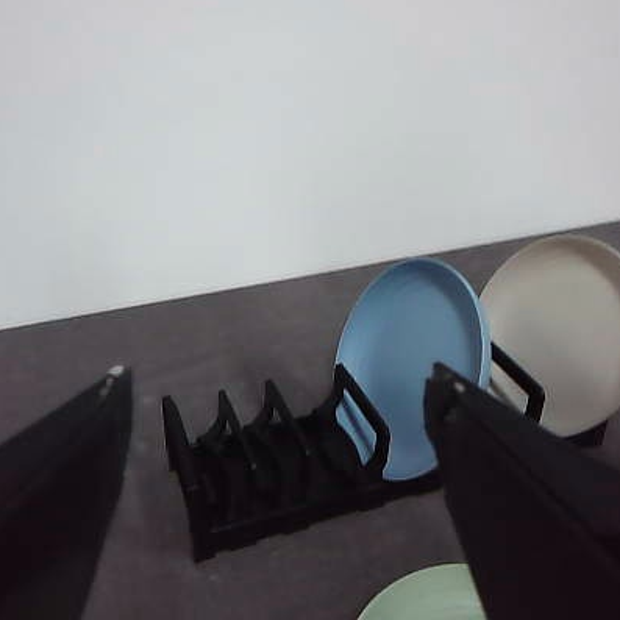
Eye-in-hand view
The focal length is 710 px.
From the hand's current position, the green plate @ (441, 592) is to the right.
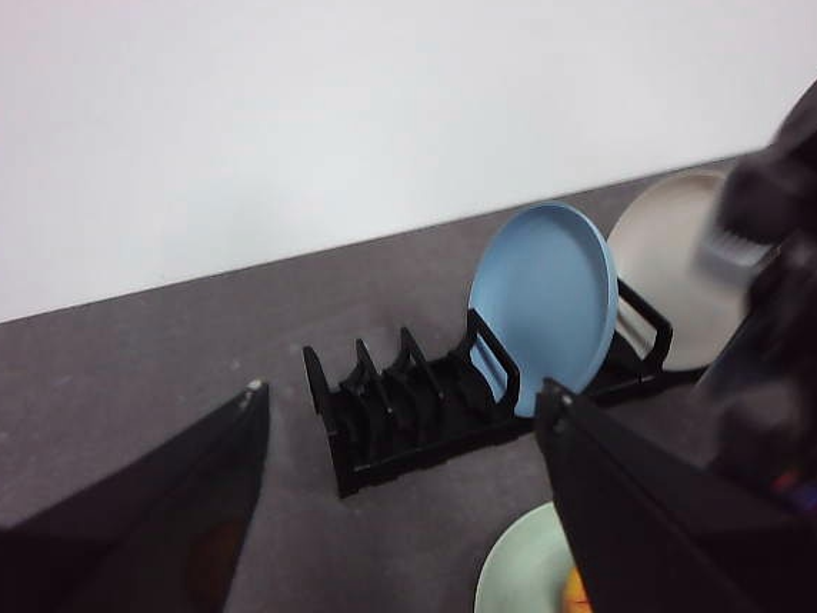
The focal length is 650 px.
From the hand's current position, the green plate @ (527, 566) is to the right.
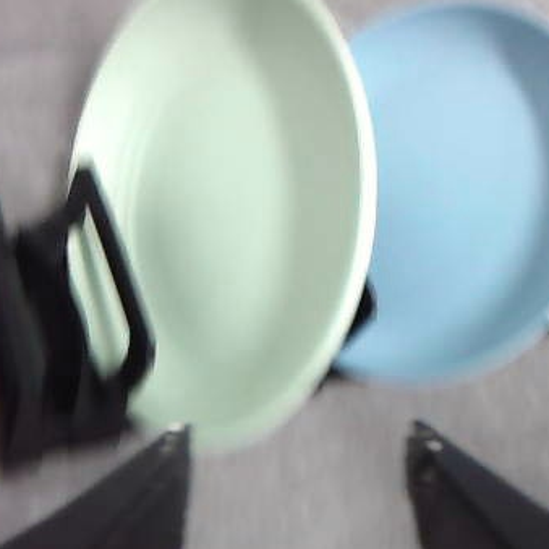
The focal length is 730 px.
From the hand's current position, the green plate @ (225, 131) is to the left.
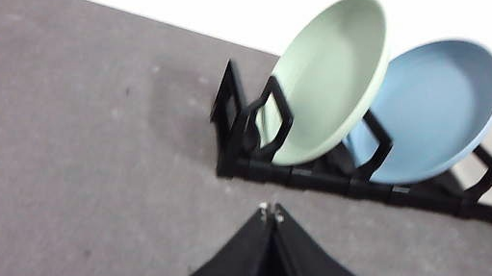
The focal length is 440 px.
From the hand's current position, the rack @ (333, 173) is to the right.
